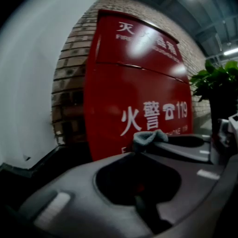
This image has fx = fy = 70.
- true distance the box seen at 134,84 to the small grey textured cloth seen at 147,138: 10.1 cm
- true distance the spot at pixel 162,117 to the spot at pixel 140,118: 6.0 cm
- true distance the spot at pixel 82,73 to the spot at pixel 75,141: 30.2 cm
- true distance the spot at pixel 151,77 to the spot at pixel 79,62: 34.7 cm
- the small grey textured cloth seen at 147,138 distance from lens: 10.8 cm
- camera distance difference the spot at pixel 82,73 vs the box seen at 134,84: 15.5 cm
